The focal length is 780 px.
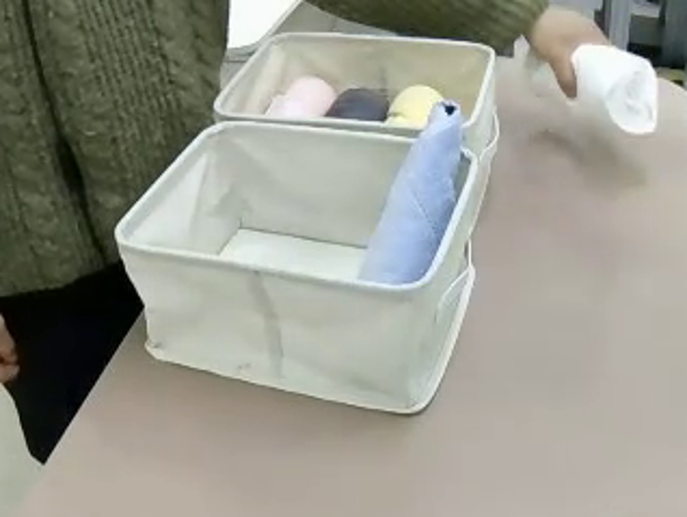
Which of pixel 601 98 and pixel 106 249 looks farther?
pixel 601 98

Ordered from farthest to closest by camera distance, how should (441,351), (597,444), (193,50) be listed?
1. (193,50)
2. (441,351)
3. (597,444)

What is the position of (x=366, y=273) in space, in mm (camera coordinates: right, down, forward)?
(20, 13, 678)

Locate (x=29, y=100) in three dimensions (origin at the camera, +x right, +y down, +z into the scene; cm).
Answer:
(-29.4, -15.5, 69.5)

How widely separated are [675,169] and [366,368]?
0.555 meters

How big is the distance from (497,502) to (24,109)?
0.550m

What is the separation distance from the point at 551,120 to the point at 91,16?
634 mm

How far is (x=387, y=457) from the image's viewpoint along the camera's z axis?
62.5 cm

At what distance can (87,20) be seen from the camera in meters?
0.697

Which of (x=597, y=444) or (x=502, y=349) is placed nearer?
(x=597, y=444)

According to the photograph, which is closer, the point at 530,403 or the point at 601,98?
the point at 530,403

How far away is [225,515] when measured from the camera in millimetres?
585

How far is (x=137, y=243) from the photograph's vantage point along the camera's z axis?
0.640 m

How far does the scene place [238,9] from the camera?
1.512 meters

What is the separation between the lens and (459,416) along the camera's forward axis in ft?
2.148

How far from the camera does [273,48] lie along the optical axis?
95.7cm

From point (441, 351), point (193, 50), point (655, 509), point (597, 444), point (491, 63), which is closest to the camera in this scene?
point (655, 509)

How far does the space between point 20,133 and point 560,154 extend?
0.646 m

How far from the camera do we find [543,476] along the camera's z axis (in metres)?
0.602

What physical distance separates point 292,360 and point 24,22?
39.8 centimetres

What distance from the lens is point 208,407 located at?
674 millimetres

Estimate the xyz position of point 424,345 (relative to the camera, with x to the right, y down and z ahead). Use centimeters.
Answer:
(6.6, 7.0, 63.4)

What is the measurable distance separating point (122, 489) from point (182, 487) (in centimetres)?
5.1
